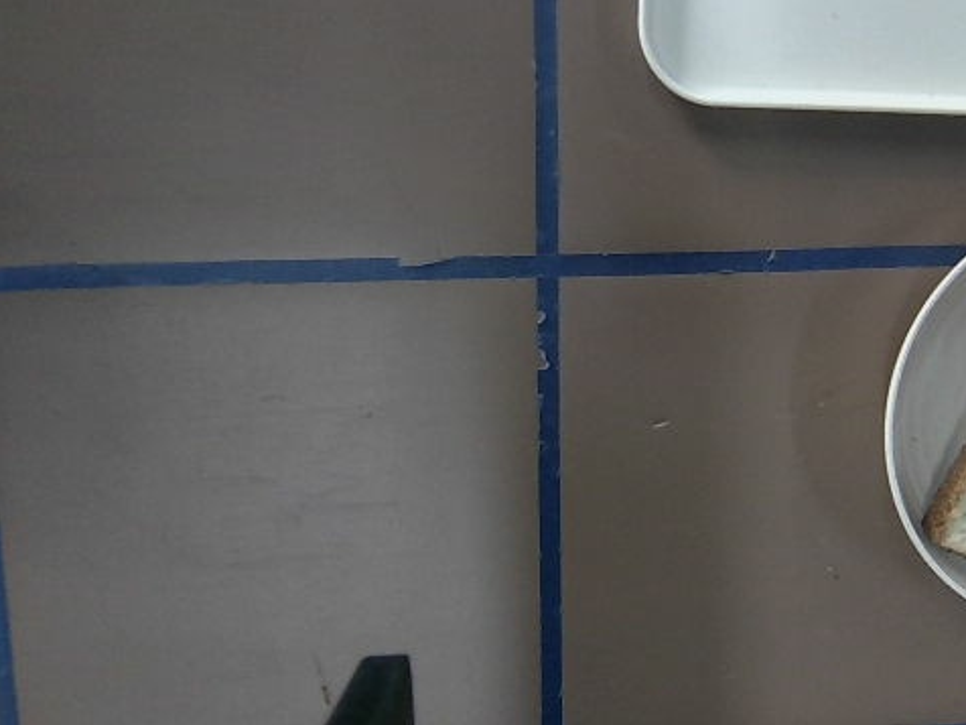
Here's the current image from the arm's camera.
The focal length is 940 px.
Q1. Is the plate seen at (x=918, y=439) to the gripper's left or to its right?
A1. right

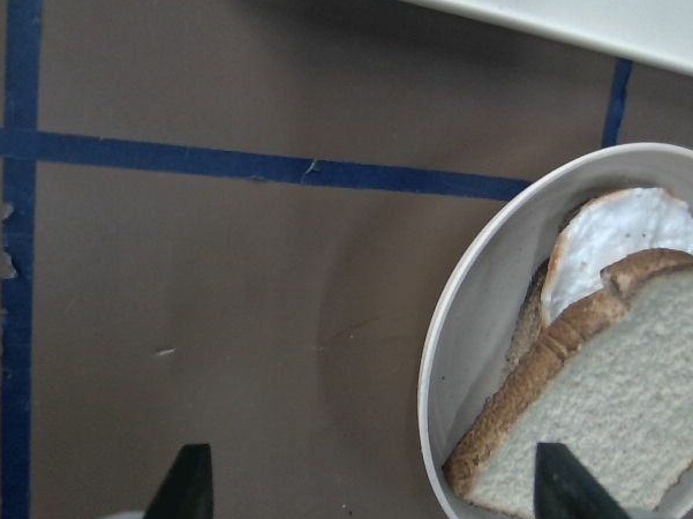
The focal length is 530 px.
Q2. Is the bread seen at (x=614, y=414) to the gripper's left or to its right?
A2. right

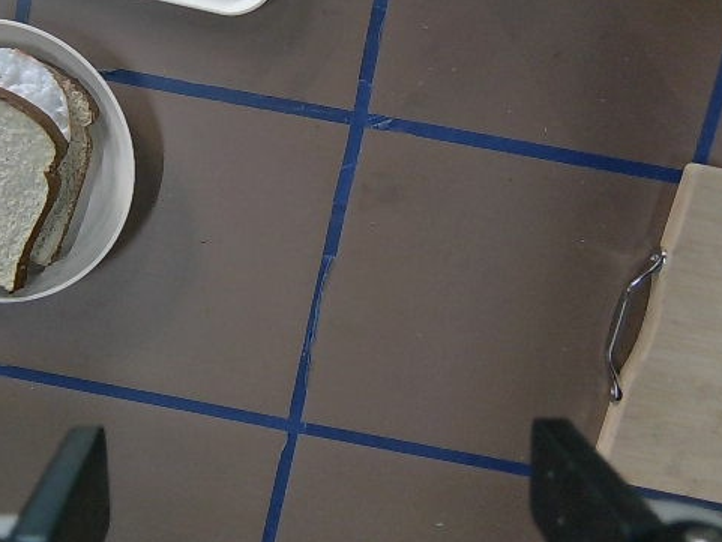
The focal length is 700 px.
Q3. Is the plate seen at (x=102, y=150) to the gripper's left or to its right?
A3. left

